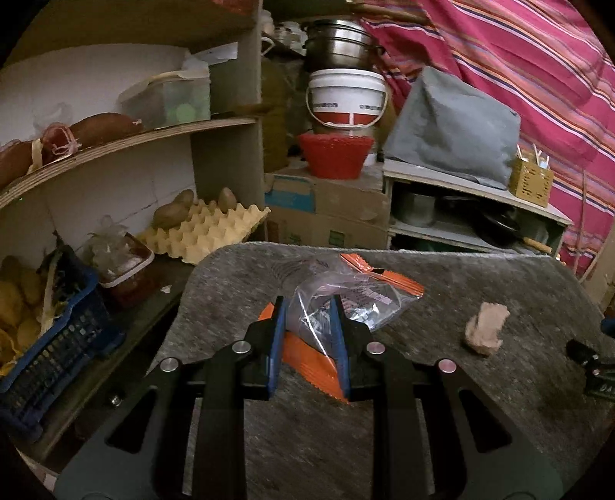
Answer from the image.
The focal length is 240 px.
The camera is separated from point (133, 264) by 33.5 centimetres.
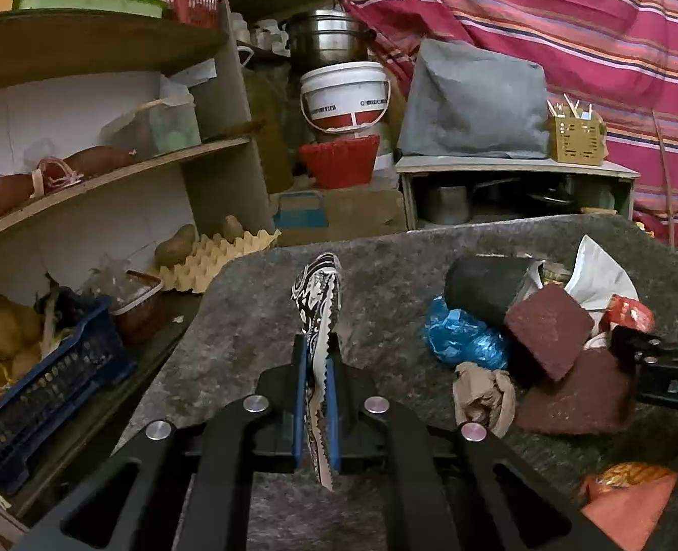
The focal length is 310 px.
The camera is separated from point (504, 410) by 14.9 centimetres.
